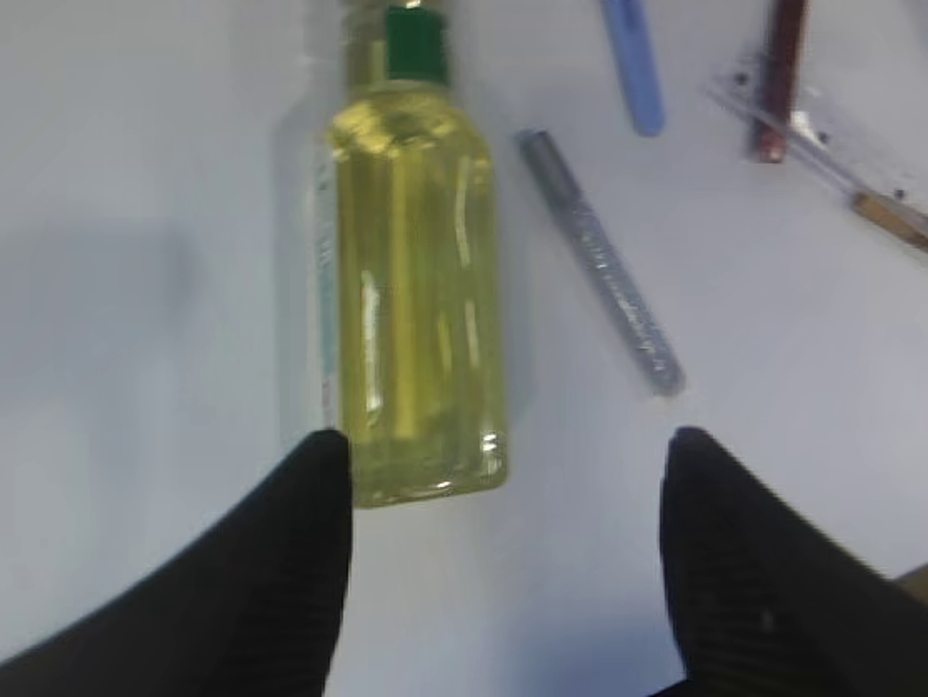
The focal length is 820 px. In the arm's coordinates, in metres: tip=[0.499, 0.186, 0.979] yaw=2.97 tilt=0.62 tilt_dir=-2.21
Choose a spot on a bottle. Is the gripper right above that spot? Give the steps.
Bottle: at (409, 282)
Going straight down, the gripper lands at: (337, 442)
Error right in the picture ≈ 0.014 m
Error up in the picture ≈ 0.054 m
Picture right, in the arm's axes = (cos(yaw), sin(yaw)) = (cos(2.97), sin(2.97)) = (-0.985, 0.171)
Picture up, in the arm's axes = (-sin(yaw), cos(yaw)) = (-0.171, -0.985)
Move = error right · picture right + error up · picture up = 0.014 · (-0.985, 0.171) + 0.054 · (-0.171, -0.985) = (-0.023, -0.051) m
Goal = tip + move = (0.499, 0.186) + (-0.023, -0.051) = (0.476, 0.135) m
Distance to move = √((-0.023)² + (-0.051)²) = 0.056 m
Lined up (within 0.02 m)? 0.056 ≥ 0.02, so no
